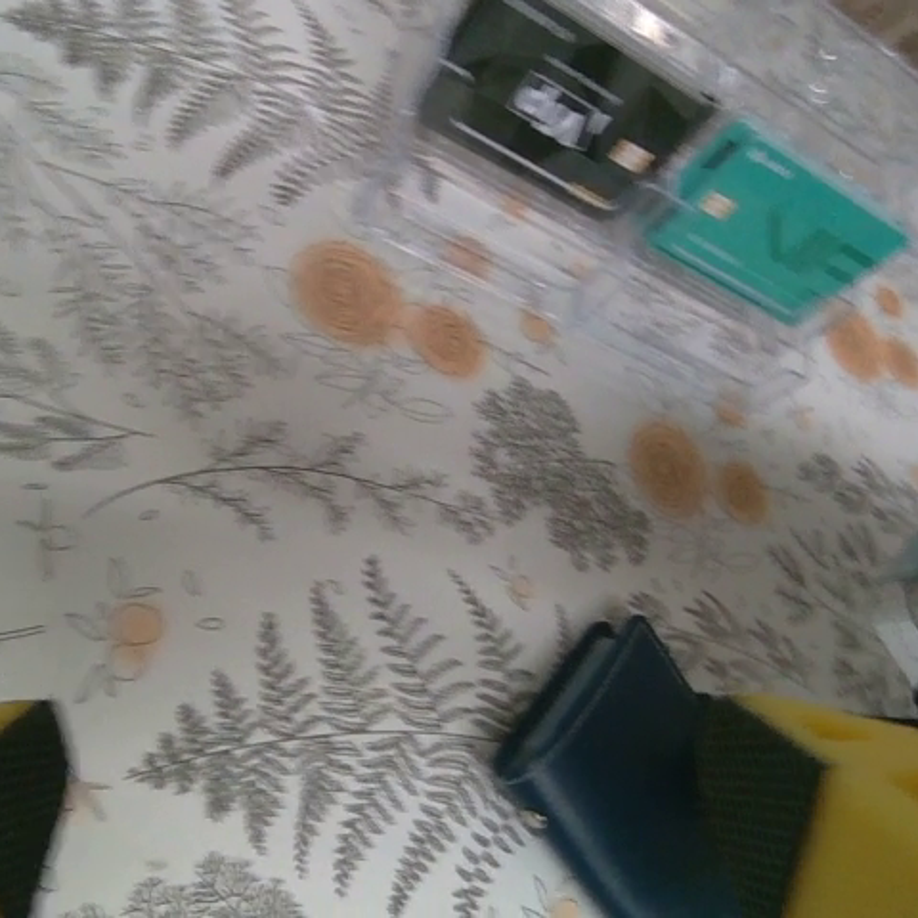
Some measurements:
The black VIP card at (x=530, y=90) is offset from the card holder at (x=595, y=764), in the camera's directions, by 0.012 m to the left, 0.213 m up and 0.031 m forward.
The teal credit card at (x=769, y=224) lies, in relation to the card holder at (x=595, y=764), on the right side of it in the image.
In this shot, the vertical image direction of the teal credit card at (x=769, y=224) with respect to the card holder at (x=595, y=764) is up.
